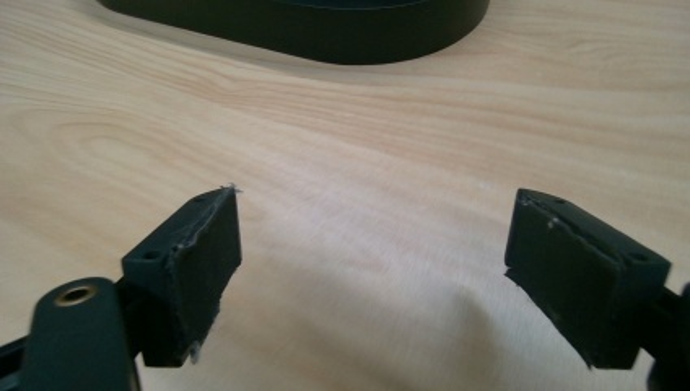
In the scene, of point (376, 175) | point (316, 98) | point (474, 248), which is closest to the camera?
point (474, 248)

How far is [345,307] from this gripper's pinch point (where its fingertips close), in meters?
0.031

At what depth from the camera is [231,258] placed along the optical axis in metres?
0.091

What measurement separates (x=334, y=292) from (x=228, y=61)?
14.4cm

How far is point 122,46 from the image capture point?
210 mm

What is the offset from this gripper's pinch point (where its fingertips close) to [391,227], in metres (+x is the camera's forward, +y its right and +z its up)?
(0.018, 0.008, -0.005)

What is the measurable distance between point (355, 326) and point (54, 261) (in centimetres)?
11.5

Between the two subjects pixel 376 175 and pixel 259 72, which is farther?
pixel 259 72

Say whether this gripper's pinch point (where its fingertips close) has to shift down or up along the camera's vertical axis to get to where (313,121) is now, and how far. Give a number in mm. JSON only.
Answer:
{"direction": "up", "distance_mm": 41}

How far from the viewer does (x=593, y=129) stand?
0.493 feet

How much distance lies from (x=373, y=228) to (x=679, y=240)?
0.104 metres

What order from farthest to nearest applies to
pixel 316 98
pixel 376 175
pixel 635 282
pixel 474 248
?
pixel 316 98 > pixel 376 175 > pixel 474 248 > pixel 635 282

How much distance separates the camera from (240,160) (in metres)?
0.154

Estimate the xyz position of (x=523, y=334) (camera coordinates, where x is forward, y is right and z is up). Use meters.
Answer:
(0.107, 0.054, -0.042)

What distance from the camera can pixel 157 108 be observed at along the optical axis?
17.6 centimetres

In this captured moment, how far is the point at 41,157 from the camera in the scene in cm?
16.2

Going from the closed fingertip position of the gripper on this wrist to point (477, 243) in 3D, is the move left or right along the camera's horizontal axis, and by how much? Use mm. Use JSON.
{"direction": "right", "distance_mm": 38}

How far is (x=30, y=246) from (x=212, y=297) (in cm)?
10.8

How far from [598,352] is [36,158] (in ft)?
0.714

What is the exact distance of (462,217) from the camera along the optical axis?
0.131 meters

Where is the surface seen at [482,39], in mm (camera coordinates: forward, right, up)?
(190, 75, 84)

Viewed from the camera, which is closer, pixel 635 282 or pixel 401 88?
pixel 635 282

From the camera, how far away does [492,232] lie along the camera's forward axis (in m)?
0.127

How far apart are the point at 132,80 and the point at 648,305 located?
227 millimetres

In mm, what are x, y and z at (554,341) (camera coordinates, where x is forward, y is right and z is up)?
(105, 63, -44)

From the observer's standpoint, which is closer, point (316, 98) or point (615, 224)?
point (615, 224)

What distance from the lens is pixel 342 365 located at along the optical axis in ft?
0.346
